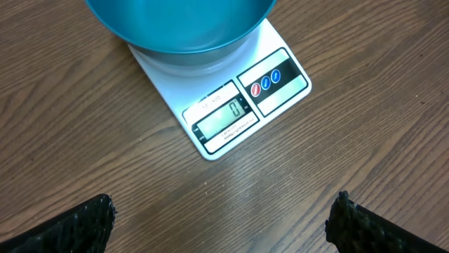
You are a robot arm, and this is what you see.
Prompt: Do you think the display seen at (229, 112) is too wide for the gripper fingers if they open to 0.04 meters?
Response: Nope

Prompt: Express, in the camera's frame, the shift needed to bring the display seen at (229, 112) to the location of the white scale seen at (226, 95): left/right, up/down, forward/back. A rough figure will do.
Response: 0.00 meters left, 0.02 meters up, 0.00 meters forward

